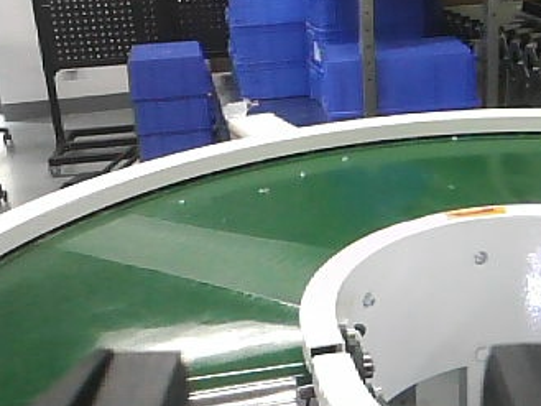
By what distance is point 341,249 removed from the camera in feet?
3.776

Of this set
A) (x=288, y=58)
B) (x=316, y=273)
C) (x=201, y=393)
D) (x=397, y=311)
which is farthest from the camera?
(x=288, y=58)

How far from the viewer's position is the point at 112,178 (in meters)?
1.415

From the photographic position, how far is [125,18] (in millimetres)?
4401

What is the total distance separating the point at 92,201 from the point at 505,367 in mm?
1288

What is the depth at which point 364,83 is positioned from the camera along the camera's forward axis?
2.464 m

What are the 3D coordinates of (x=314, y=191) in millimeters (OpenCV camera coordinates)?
(77, -20, 1392)

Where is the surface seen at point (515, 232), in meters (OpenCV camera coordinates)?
(0.341, 0.042, 1.108)

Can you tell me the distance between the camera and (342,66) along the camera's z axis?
2524 mm

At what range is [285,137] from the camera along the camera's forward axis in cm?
158.5

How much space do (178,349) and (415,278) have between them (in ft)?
1.147

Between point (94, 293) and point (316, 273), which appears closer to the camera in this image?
point (316, 273)

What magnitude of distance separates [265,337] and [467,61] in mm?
1760

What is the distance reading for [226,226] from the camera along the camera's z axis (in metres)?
1.273

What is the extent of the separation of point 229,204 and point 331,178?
0.671ft

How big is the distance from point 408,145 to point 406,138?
27 mm

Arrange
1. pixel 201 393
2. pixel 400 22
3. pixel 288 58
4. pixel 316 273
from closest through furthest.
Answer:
pixel 201 393 → pixel 316 273 → pixel 400 22 → pixel 288 58

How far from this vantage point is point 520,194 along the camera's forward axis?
1.292 meters

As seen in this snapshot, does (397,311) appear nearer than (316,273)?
No

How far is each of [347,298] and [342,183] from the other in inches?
18.41

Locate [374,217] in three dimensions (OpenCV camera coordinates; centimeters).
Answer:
(16.1, 2.3, 125.5)

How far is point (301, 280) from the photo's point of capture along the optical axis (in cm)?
106.7

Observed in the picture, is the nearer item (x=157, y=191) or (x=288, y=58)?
(x=157, y=191)
